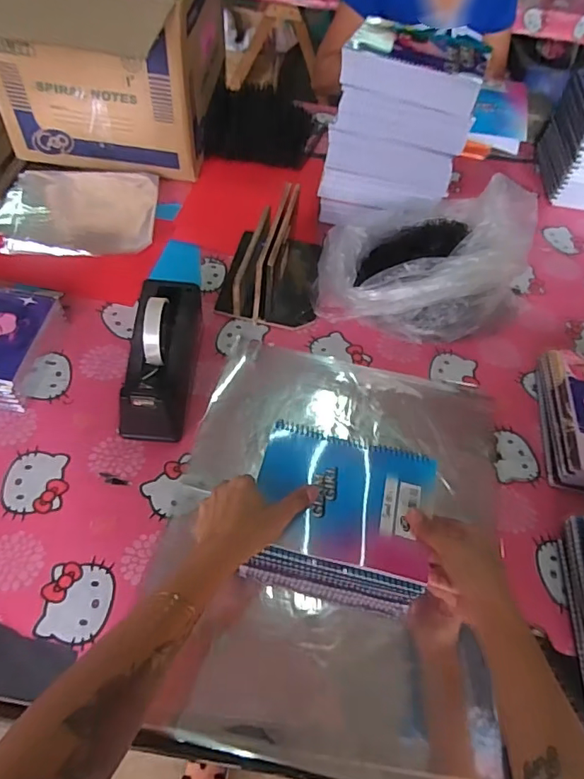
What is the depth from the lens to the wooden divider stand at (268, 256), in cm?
79.0
